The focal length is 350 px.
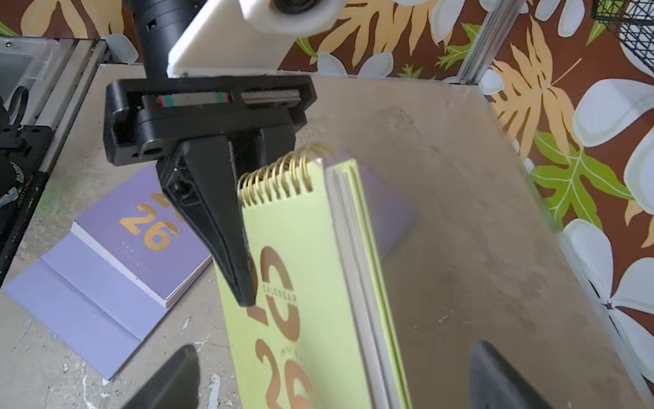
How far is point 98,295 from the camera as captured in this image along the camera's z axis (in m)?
0.40

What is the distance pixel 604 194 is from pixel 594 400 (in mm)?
252

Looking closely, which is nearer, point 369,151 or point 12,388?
point 12,388

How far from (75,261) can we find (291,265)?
382 millimetres

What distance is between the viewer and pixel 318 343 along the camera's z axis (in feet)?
0.43

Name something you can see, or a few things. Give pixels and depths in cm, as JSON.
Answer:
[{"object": "green calendar", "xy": [309, 340], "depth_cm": 13.6}]

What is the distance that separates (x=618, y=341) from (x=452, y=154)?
0.32m

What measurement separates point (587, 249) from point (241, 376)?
1.792ft

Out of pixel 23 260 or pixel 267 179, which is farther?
pixel 23 260

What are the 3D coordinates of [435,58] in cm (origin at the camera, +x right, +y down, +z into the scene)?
(23.7, -29.6, 73.4)

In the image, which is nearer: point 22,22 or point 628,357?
point 628,357

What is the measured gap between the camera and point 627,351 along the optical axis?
47.2 centimetres

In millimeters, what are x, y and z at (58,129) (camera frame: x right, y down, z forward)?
(-384, -102, 501)

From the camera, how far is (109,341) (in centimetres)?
37.6

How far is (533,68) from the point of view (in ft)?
2.00

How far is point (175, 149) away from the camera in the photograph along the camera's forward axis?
16.1 cm

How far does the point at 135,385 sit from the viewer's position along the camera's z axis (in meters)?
0.36

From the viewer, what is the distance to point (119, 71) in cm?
58.2
